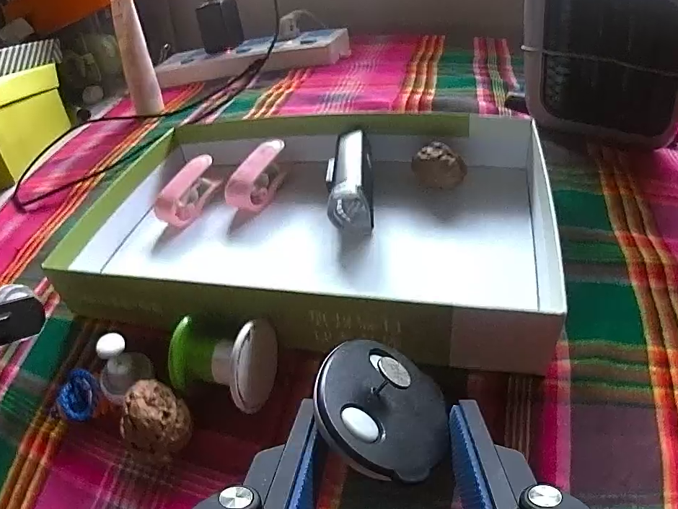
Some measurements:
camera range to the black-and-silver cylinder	208 millimetres.
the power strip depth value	433 millimetres.
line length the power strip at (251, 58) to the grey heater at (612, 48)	380 millimetres.
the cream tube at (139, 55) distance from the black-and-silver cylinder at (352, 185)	335 millimetres.
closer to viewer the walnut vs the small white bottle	The small white bottle.
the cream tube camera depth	351 millimetres.
